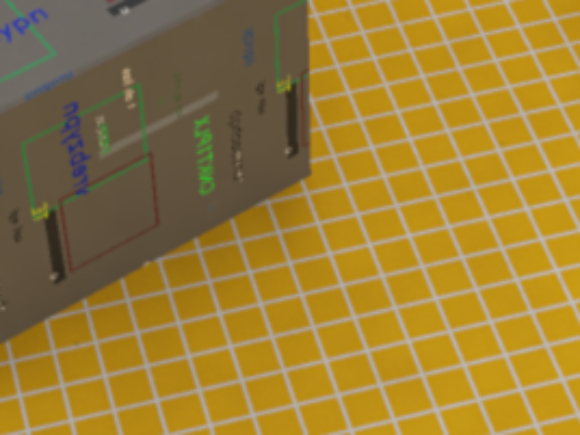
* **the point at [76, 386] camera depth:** 16.8 in.
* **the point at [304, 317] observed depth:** 17.2 in.
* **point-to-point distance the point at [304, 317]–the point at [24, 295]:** 2.3 in.
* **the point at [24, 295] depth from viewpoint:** 16.8 in.
